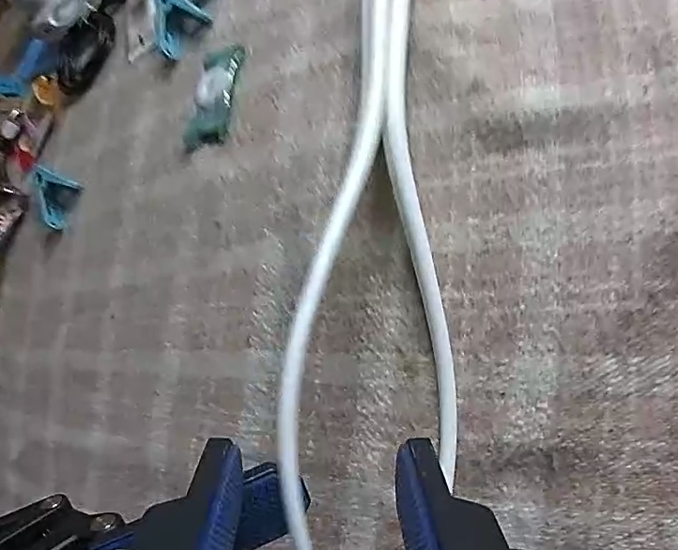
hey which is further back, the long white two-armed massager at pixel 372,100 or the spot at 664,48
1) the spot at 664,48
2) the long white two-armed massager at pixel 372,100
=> 2) the long white two-armed massager at pixel 372,100
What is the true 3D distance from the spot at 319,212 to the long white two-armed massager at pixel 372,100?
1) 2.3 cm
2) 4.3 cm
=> 2) 4.3 cm
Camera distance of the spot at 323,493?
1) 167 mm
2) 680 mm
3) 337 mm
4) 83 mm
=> 1) 167 mm
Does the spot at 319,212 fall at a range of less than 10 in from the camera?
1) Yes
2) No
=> 1) Yes
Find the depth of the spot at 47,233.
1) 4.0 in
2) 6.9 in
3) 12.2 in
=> 3) 12.2 in
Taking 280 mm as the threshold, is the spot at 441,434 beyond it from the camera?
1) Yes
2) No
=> 2) No
